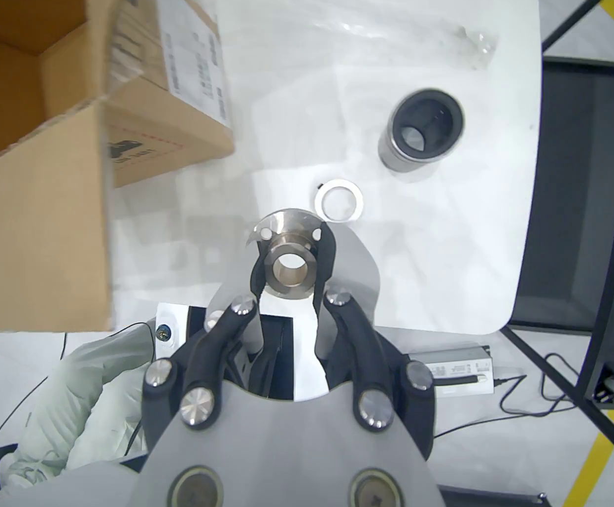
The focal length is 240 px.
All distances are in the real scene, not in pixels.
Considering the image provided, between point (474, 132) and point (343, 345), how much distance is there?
24.8cm

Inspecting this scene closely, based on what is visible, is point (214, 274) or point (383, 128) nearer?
point (383, 128)

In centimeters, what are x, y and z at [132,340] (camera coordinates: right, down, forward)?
(-63.6, 31.8, 80.1)

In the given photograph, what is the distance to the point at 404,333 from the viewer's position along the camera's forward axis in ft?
2.936

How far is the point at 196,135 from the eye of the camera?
0.630 feet

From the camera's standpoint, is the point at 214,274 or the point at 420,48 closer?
the point at 420,48

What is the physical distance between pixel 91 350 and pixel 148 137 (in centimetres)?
86.7

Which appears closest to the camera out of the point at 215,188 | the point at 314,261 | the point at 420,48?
the point at 314,261

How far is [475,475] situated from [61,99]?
1.664 m

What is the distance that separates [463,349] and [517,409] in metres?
0.320

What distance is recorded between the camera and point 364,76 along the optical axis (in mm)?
223

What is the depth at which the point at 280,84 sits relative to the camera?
23.9 centimetres

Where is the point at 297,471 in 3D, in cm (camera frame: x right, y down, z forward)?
(-0.2, 4.6, 4.8)

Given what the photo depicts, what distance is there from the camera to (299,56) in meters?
0.230

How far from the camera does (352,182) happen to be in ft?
0.779

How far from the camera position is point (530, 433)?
838 mm

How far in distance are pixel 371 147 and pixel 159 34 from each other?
20.2 cm

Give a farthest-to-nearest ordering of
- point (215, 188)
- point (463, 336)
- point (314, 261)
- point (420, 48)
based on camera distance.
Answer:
point (463, 336)
point (215, 188)
point (420, 48)
point (314, 261)

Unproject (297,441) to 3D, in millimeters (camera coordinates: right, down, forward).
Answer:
(-2, 43, 52)

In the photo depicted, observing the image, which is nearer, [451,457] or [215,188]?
[215,188]

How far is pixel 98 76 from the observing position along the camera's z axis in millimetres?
109

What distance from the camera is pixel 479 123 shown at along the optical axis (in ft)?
0.697

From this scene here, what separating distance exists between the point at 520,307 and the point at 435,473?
78.5cm
